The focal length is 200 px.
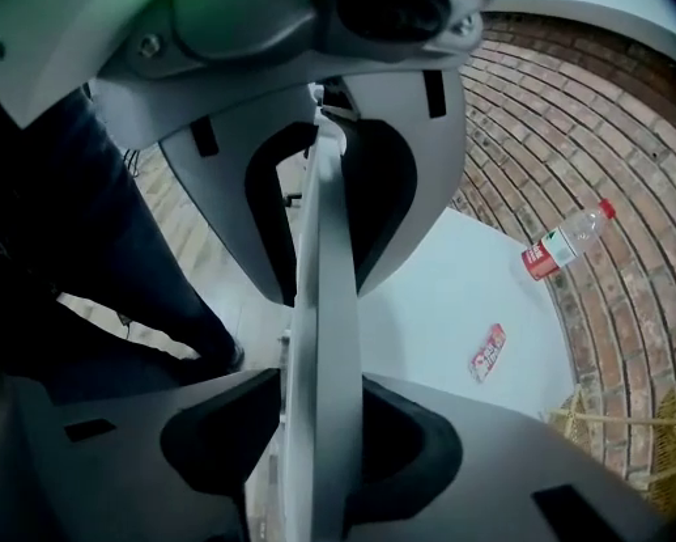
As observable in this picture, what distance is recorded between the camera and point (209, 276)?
821 mm

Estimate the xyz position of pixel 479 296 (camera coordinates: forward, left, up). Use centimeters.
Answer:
(26.1, -20.5, -3.5)

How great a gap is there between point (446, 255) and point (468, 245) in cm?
8.1

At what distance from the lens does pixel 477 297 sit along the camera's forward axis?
258 mm

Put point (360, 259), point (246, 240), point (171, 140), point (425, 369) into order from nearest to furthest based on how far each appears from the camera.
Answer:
point (171, 140) → point (246, 240) → point (360, 259) → point (425, 369)

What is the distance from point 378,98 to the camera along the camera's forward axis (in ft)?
0.179

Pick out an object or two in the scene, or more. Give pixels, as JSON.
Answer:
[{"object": "plastic bottle", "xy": [565, 241]}]

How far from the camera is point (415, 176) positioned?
7.9cm

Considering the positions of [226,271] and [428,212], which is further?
[226,271]

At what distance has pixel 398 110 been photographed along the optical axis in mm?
58

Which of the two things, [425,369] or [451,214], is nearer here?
[425,369]

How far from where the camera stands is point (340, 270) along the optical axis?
0.076 metres

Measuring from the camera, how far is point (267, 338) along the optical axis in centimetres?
78.2

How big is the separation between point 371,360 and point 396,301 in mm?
71

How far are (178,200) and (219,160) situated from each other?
53.39 inches

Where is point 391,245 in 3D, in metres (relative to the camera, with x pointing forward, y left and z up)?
(0.103, -0.028, 0.013)

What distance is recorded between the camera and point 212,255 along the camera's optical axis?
872 millimetres

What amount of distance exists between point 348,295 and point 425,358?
0.540ft
